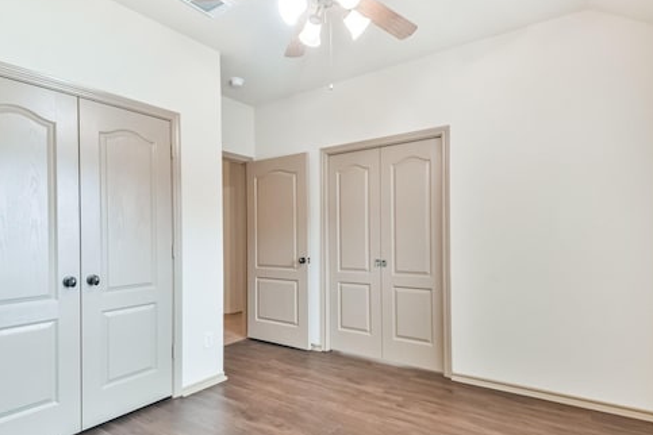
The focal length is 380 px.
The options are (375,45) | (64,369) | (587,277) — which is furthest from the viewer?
(375,45)

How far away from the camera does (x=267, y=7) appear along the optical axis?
2646 mm

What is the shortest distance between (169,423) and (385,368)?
74.3 inches

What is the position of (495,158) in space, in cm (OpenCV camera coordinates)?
(134, -46, 304)

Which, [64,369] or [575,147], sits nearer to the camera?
[64,369]

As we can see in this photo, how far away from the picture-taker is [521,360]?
2.86 m

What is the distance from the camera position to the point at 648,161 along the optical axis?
8.21ft

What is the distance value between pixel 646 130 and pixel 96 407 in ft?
13.1

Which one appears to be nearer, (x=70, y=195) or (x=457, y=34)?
(x=70, y=195)

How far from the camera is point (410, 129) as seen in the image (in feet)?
11.4

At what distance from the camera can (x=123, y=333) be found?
2555 mm

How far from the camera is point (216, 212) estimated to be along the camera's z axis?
3.23 m

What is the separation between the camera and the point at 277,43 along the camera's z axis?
313 centimetres

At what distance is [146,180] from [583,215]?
3.11 metres

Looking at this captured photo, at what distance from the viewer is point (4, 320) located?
2014mm

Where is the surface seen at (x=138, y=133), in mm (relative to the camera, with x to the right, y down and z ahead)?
(-1334, -594, 2698)

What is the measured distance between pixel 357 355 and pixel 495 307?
1457 mm

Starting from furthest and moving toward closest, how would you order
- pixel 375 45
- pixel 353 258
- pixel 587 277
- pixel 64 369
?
pixel 353 258, pixel 375 45, pixel 587 277, pixel 64 369

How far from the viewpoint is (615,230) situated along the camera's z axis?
2.57 meters

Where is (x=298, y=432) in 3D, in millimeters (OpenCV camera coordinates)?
(-177, 1343, 2283)

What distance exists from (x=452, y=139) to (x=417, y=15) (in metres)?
1.00

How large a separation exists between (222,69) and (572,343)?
145 inches
